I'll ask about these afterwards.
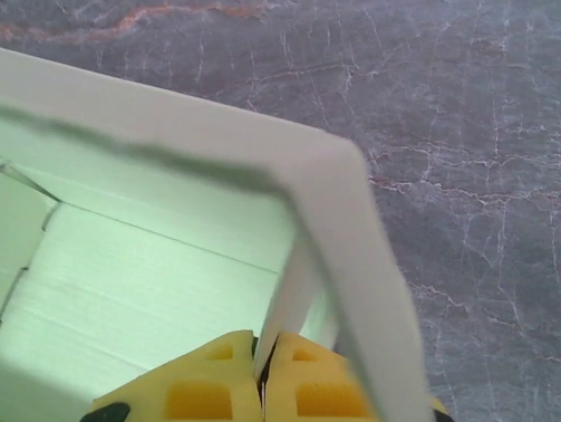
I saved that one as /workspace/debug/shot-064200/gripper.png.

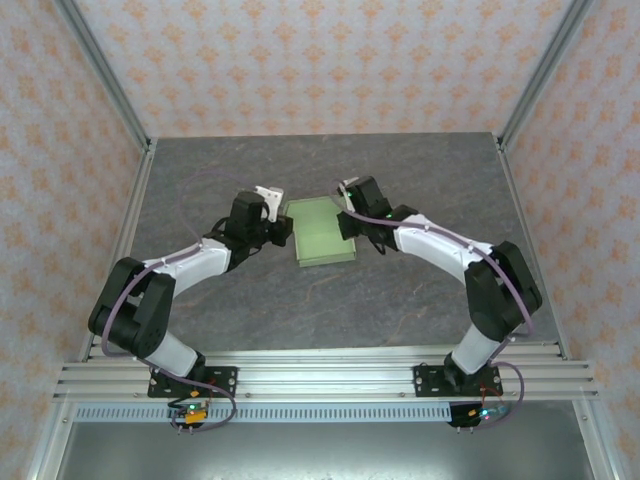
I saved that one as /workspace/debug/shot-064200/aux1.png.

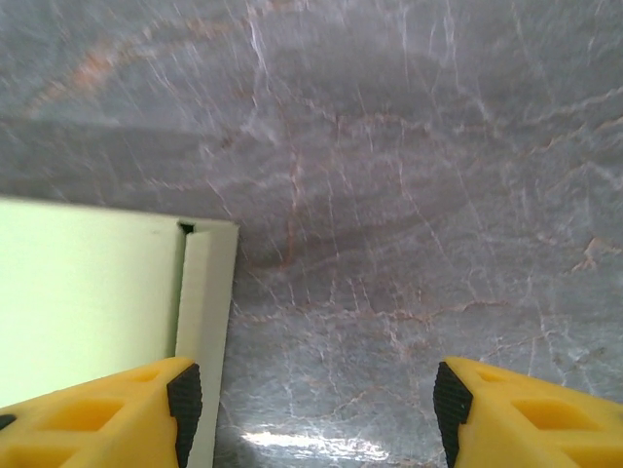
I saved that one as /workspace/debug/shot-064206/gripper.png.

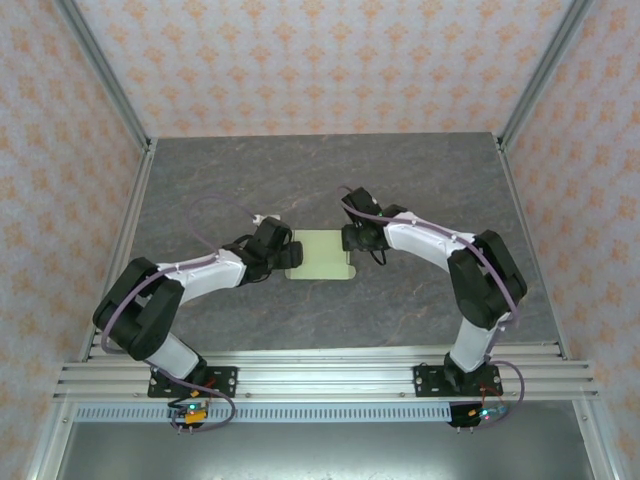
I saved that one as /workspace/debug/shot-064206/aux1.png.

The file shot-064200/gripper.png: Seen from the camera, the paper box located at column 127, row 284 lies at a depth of 0.195 m.
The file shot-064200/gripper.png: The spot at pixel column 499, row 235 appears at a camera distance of 0.208 m.
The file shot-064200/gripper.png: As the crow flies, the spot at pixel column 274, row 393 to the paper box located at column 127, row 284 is 0.144 m.
